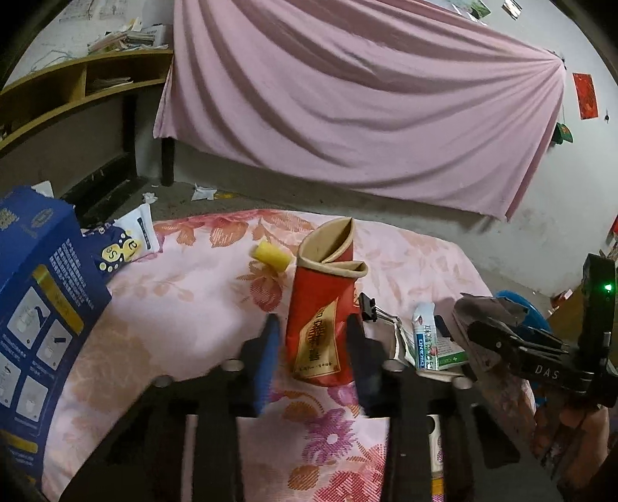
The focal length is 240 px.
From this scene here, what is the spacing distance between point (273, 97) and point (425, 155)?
2.134ft

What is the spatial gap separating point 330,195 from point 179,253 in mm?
997

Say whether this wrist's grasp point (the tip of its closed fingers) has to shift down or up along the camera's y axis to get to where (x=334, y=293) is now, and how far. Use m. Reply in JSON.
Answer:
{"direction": "up", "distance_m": 0.020}

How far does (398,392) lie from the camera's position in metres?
0.064

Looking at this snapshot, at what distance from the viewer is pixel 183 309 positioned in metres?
0.131

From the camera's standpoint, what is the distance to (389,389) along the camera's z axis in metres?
0.069

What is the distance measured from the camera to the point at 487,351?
14.1 centimetres

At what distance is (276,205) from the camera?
114.1 cm

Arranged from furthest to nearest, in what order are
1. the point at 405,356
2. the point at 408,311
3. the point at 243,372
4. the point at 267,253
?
1. the point at 408,311
2. the point at 267,253
3. the point at 405,356
4. the point at 243,372

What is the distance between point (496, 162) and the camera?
2.580 ft

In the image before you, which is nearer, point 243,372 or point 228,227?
point 243,372

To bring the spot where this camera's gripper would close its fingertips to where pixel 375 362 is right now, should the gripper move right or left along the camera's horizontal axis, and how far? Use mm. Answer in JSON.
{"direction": "right", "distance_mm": 24}

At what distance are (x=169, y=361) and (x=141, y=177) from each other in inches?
54.10

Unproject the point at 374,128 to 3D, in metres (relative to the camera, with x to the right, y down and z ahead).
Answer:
(0.252, -0.521, 0.809)

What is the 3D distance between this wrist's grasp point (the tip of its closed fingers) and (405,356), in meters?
0.069

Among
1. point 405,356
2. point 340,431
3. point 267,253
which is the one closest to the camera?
point 340,431

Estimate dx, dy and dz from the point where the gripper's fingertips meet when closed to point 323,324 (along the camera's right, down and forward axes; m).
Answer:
(0.007, -0.003, -0.016)

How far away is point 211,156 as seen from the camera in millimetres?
979

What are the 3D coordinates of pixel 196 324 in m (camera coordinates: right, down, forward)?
(-0.067, 0.038, 0.125)

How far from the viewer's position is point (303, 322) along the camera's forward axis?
112mm

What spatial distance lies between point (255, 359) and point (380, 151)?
37.88 inches

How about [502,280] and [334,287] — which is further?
[502,280]

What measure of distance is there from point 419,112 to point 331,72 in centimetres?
37.8

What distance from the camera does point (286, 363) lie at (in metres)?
0.123

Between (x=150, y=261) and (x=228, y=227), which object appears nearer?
(x=150, y=261)

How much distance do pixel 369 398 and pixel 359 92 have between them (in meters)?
0.963

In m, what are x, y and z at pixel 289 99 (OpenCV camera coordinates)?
(-0.077, -0.601, 0.737)
